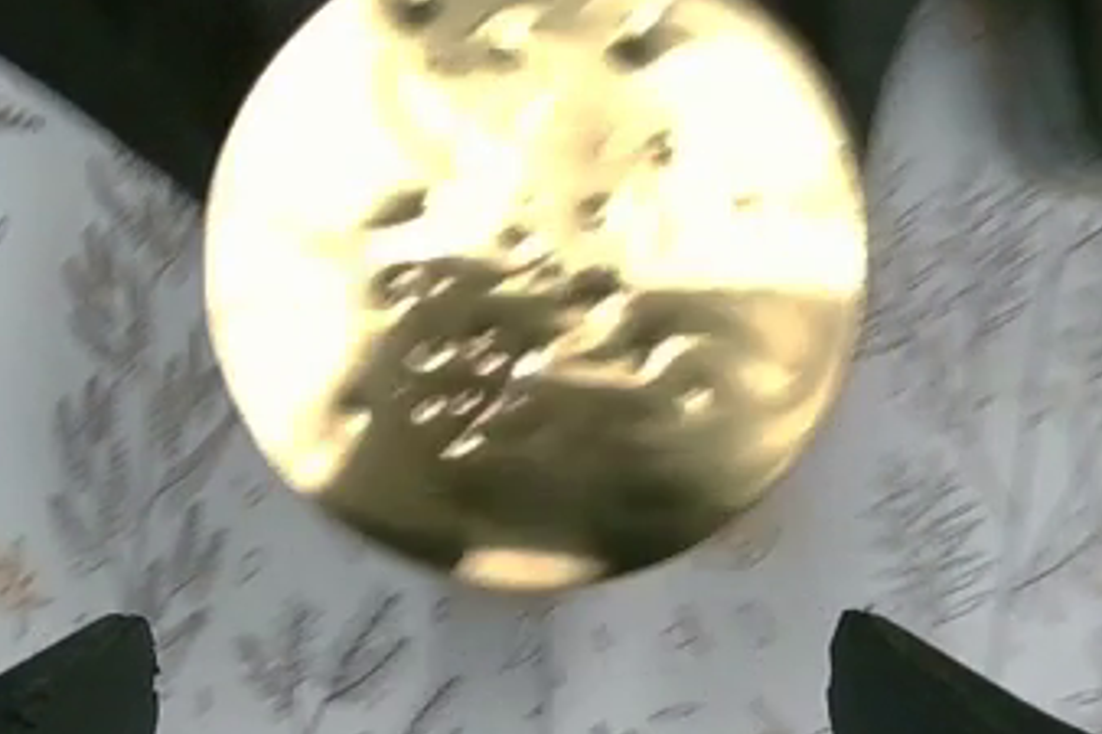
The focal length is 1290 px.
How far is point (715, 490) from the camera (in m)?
0.159
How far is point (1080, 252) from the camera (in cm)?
21.1
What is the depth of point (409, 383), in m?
0.159
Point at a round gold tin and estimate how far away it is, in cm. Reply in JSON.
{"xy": [536, 239], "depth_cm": 15.5}
